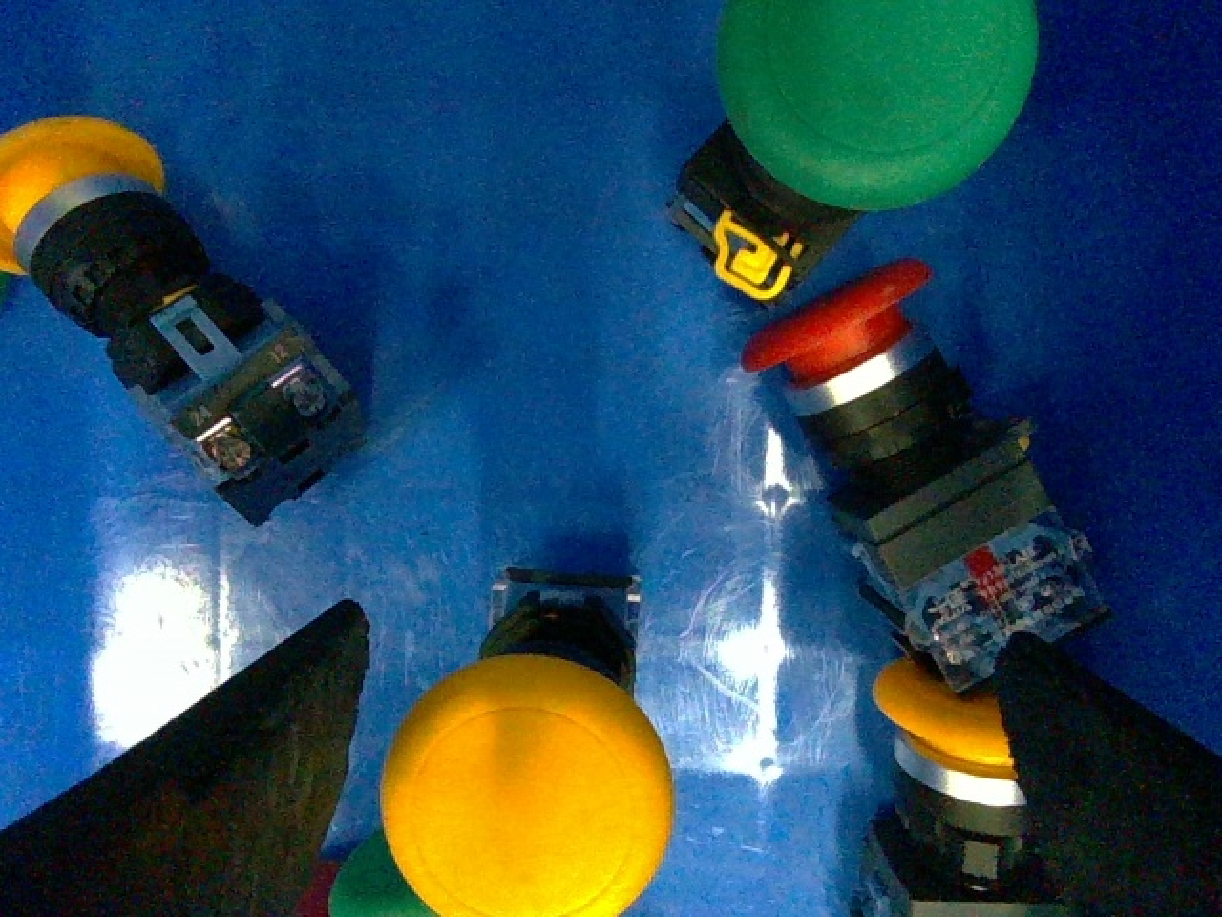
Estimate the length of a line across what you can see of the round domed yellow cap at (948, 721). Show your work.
Real span ~ 1.3 cm
Edges: (933, 759), (959, 695)
Span in the image = sqrt((959 - 933)**2 + (759 - 695)**2) = 69 px
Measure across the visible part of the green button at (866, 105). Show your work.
Real span ~ 3.5 cm
Edges: (724, 105), (1022, 105)
Span in the image = 1022 - 724 = 298 px
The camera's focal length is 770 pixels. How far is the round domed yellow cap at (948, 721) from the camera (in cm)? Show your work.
Distance from the camera = focal length * real span / span in the image = 770 * 1.3 / 69 = 14.5 cm
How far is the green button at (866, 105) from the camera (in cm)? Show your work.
Distance from the camera = focal length * real span / span in the image = 770 * 3.5 / 298 = 9.0 cm
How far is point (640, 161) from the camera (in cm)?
16.3
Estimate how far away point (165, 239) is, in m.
0.139
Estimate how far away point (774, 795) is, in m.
0.166
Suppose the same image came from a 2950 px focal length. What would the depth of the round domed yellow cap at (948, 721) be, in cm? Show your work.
Distance from the camera = focal length * real span / span in the image = 2950 * 1.3 / 69 = 55.6 cm
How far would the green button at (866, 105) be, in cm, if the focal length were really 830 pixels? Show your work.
Distance from the camera = focal length * real span / span in the image = 830 * 3.5 / 298 = 9.7 cm
